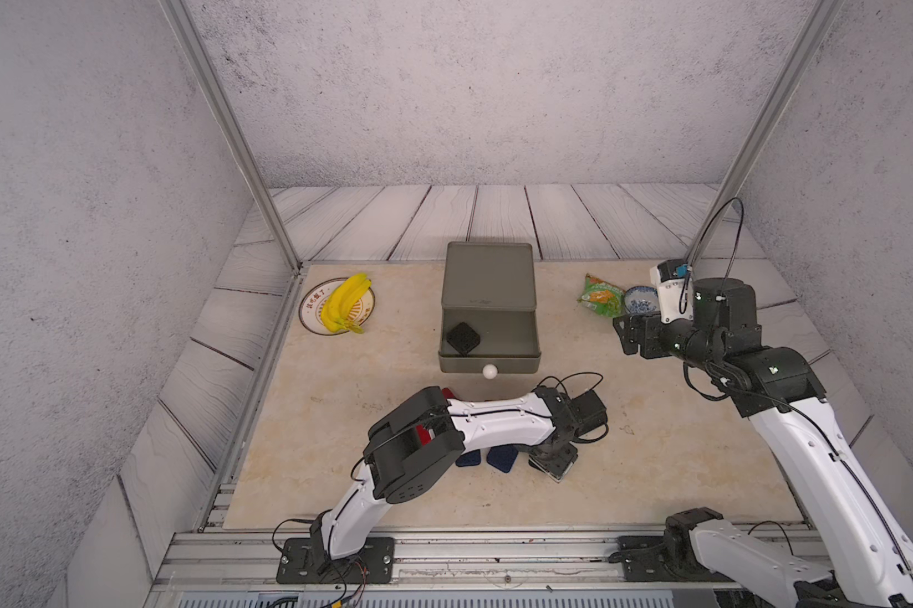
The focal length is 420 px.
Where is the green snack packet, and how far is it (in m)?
(606, 298), 1.089 m
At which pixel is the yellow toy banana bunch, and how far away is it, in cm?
(336, 313), 105.1 cm
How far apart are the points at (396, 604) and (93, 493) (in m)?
0.49
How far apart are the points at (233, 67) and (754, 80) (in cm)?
108.8
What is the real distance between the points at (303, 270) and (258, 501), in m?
0.66
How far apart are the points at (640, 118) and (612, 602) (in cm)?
96.0
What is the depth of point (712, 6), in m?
0.79
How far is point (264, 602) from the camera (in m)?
0.73
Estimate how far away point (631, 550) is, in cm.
75.2
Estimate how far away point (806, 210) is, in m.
0.85
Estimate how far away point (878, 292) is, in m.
0.70
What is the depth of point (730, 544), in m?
0.57
